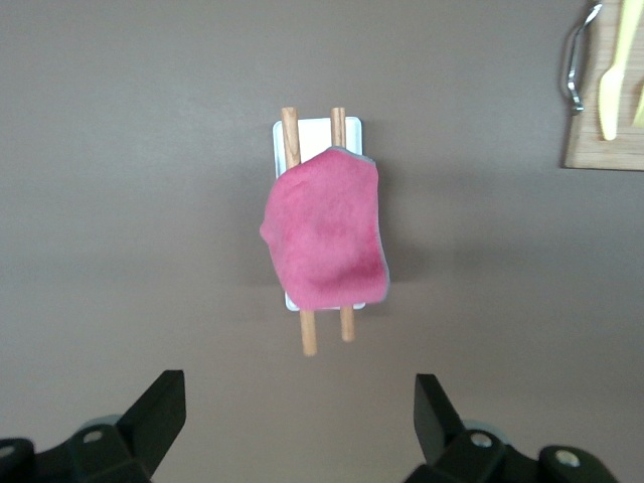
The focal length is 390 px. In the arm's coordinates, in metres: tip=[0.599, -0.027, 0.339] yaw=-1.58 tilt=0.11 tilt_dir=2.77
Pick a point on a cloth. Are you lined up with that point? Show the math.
Cloth: pixel (320, 230)
Where the gripper would land: (322, 268)
Gap right in the image ≈ -0.002 m
Gap up in the image ≈ 0.036 m
Image right, in the arm's axes = (cos(yaw), sin(yaw)) = (cos(-1.58), sin(-1.58)) = (-0.009, -1.000)
Image up, in the arm's axes = (-sin(yaw), cos(yaw)) = (1.000, -0.009)
Move = gap right × image right + gap up × image up = -0.002 × (-0.009, -1.000) + 0.036 × (1.000, -0.009) = (0.036, 0.002) m
New position = tip + move = (0.599, -0.027) + (0.036, 0.002) = (0.635, -0.025) m
Distance to move = √(0.036² + 0.002²) = 0.036 m
Lined up (within 0.02 m)? 0.036 ≥ 0.02, so no
